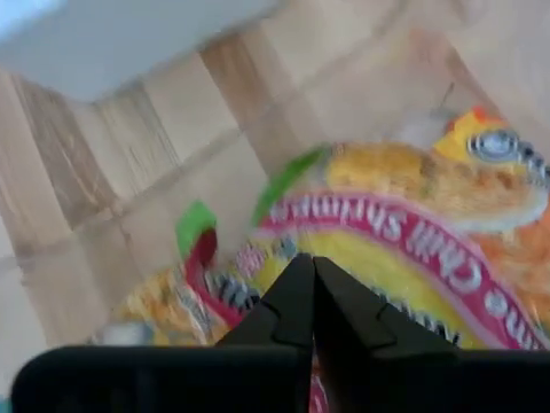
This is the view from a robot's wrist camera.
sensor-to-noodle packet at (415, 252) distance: 119 millimeters
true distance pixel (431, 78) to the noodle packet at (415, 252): 138 millimeters
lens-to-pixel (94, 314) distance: 233 millimeters
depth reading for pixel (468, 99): 208 millimeters
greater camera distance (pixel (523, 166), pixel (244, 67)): pixel (244, 67)
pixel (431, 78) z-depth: 214 millimeters
